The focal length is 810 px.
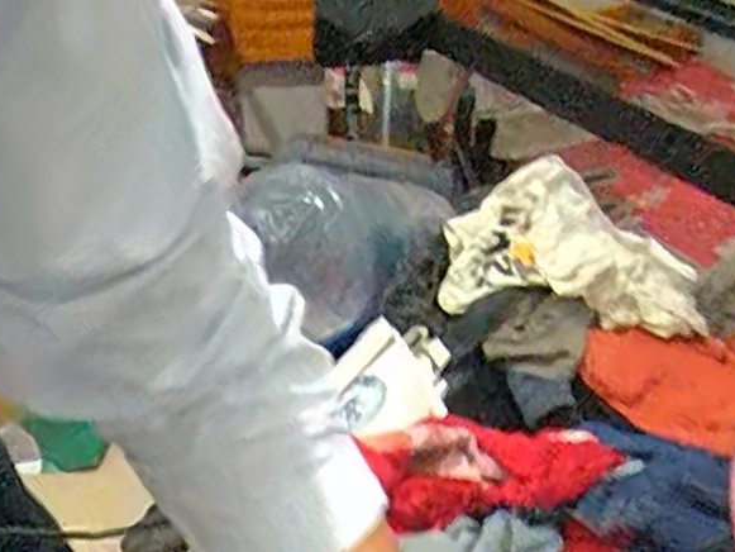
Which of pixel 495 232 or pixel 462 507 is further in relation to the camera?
pixel 495 232

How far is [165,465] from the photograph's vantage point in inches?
13.45

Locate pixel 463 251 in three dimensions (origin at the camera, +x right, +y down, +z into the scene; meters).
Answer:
(0.124, -0.032, 1.043)

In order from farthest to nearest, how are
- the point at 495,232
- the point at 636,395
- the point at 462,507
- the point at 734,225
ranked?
the point at 734,225 → the point at 495,232 → the point at 636,395 → the point at 462,507

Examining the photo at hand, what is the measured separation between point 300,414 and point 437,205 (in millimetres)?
860

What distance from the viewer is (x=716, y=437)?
853 mm

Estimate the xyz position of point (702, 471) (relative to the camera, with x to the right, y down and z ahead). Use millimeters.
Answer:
(344, 201, 829)

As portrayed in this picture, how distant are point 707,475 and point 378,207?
0.571m

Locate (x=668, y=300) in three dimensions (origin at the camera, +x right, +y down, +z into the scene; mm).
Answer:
(365, 30, 979)

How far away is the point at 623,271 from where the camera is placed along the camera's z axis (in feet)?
3.117

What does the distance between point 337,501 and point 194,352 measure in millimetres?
83

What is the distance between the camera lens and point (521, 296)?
967 mm

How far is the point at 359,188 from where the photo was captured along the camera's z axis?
1205 mm

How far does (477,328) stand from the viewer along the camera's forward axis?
99.7cm

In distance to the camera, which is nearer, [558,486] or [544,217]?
[558,486]

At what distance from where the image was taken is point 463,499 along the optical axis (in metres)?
0.811

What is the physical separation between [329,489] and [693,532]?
60.3cm

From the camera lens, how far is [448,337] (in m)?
1.022

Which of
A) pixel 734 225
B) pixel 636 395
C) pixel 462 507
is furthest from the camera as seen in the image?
pixel 734 225

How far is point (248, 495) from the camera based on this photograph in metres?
0.329

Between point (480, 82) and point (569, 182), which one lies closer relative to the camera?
point (569, 182)

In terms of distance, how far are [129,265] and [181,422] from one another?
4.06 inches

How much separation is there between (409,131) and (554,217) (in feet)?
2.633
